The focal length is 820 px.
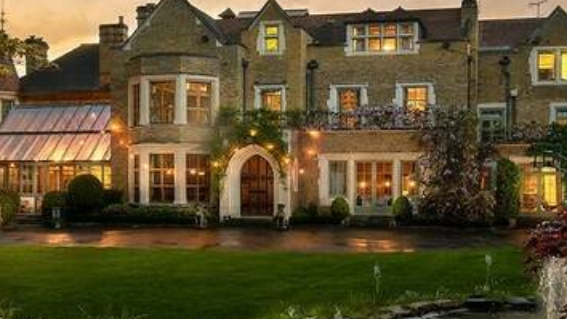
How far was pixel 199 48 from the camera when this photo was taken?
3773 cm

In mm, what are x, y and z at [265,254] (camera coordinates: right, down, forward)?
(-464, 2416, 21079)

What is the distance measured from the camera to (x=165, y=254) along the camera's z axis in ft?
69.1

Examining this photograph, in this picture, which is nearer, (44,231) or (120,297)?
(120,297)

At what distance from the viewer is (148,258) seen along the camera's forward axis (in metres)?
20.0

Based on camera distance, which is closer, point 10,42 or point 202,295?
point 10,42

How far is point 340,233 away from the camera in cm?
2939

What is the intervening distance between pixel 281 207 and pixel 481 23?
15927mm

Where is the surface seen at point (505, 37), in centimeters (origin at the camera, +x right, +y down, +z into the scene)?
(1080, -593, 3974)

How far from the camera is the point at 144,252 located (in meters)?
21.5

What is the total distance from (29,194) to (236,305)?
30.8 metres

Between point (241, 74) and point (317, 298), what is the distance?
24486 millimetres

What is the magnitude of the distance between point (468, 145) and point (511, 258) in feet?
45.0

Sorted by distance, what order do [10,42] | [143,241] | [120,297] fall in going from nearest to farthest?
[10,42] < [120,297] < [143,241]

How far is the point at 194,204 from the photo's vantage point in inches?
1422

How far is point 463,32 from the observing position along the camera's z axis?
36873 millimetres

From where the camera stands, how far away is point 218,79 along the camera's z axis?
3753 centimetres

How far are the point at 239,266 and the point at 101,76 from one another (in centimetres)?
2841

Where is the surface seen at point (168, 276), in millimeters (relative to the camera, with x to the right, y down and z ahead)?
(-2328, 2384, 16887)

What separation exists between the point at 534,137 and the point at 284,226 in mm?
11588

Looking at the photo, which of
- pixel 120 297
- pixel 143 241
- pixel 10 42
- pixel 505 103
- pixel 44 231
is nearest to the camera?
pixel 10 42

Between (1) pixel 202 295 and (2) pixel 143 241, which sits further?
(2) pixel 143 241

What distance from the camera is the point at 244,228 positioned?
32.7 meters
